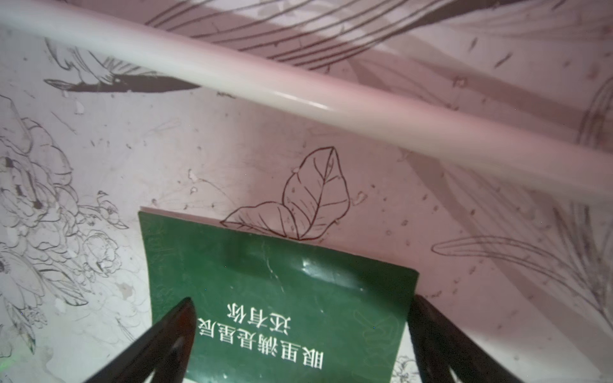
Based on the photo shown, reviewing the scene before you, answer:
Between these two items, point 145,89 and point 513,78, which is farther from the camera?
point 145,89

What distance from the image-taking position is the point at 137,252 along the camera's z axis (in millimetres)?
129

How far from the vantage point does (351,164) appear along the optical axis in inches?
3.56

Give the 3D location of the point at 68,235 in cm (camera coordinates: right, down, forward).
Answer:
(-15.1, 2.9, 13.9)

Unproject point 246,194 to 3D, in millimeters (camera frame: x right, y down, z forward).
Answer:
(-26, 3, 104)

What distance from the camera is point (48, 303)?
0.530 feet

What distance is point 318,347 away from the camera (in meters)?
0.11

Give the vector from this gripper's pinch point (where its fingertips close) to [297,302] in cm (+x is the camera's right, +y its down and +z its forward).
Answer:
(-0.3, 0.3, 1.3)

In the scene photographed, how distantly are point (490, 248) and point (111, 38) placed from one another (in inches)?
6.56

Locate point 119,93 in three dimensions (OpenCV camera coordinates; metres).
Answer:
(-0.090, -0.044, 0.107)

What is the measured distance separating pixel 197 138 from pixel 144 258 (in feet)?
0.26

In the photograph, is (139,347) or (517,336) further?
(517,336)

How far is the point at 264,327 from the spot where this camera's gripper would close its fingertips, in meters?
0.04

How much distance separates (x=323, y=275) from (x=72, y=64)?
16.0cm

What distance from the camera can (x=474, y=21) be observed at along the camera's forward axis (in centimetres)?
7.1

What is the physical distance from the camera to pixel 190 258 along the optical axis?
0.387 feet

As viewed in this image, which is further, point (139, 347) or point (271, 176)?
point (271, 176)

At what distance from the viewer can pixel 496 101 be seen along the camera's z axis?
0.07 meters

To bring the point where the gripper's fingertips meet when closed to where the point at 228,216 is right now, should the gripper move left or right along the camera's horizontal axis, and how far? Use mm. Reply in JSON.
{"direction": "left", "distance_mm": 37}

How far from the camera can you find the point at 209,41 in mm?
91

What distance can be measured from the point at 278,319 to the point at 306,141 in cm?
8.7

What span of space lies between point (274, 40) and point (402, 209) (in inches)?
3.24

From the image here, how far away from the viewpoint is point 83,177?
0.12m

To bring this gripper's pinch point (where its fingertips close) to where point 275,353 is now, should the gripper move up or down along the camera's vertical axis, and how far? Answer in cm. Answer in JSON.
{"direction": "down", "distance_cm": 3.4}

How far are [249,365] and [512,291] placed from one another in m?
0.13
